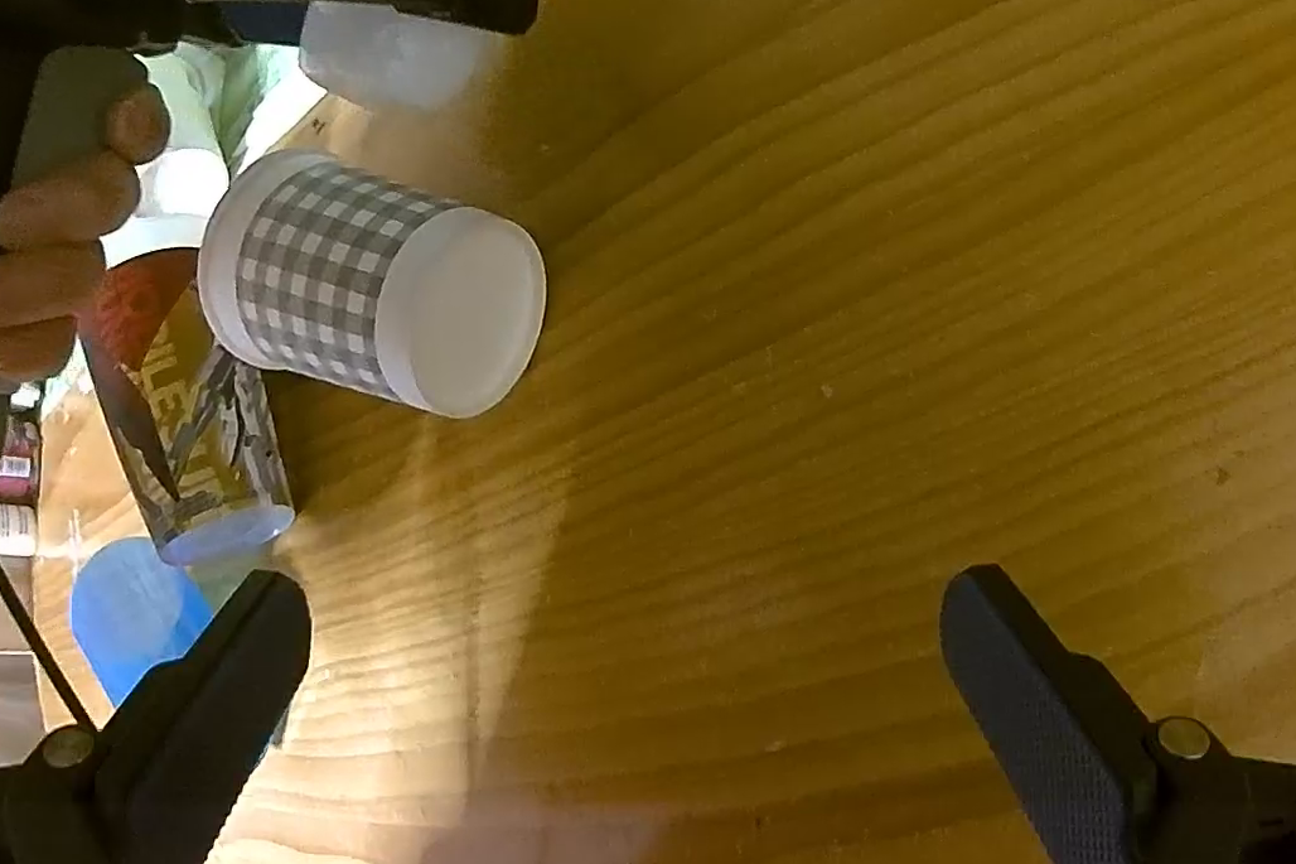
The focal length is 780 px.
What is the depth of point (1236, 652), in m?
0.11
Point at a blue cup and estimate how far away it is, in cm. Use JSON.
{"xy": [131, 621], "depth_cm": 24.9}
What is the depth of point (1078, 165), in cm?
14.4
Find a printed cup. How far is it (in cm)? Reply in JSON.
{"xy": [189, 409], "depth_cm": 23.4}
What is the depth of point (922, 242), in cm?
16.1
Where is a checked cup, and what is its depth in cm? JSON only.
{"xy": [363, 283], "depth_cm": 17.7}
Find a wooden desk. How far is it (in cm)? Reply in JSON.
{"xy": [1057, 283], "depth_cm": 14.4}
